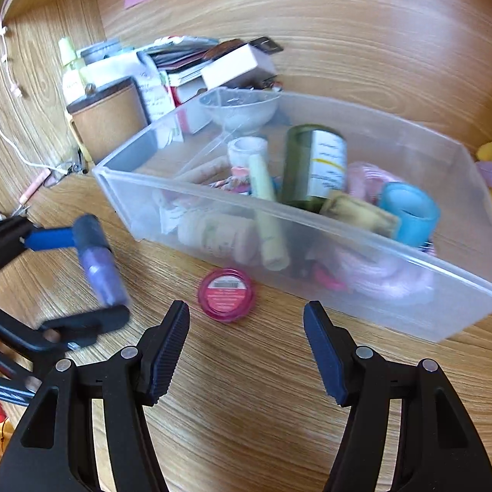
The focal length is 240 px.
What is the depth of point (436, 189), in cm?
17.3
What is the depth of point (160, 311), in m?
0.151
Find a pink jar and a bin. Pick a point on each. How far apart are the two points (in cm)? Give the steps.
Pink jar: at (227, 294), depth ≈ 14.4 cm
Bin: at (326, 269), depth ≈ 11.0 cm
Gap across the image ≈ 5.4 cm
Depth gap = 14.4 - 11.0 = 3.4 cm
Straight-line distance = √(gap across the image² + depth gap²) = √(5.4² + 3.4²) = 6.4 cm
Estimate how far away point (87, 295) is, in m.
0.163
